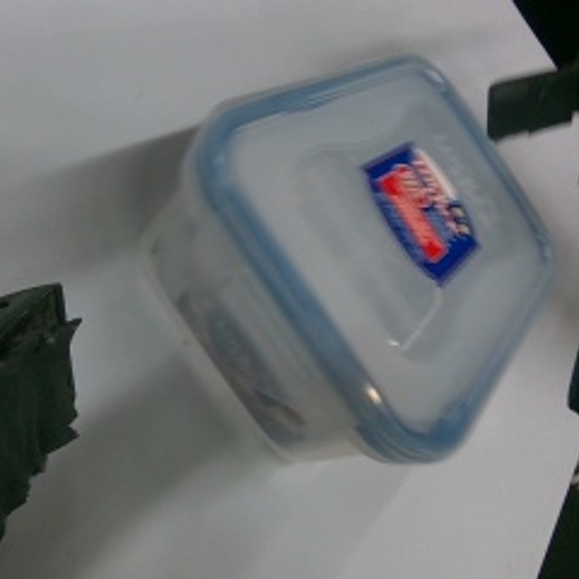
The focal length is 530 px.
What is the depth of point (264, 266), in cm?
10.8
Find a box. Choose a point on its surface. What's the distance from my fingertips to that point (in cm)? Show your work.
Where the fingertips would meet: pixel (317, 324), depth ≈ 11.4 cm
Box: pixel (348, 256), depth ≈ 12.0 cm
Forward = object depth − fingertip depth = 12.0 − 11.4 = 0.6 cm
Right of the fingertips ≈ 0.8 cm
Down from the fingertips ≈ -1.5 cm
Total distance = √(forward² + right² + down²) = √(0.6² + 0.8² + (-1.5)²) = 1.8 cm
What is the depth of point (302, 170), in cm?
12.2
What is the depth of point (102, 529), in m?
0.115
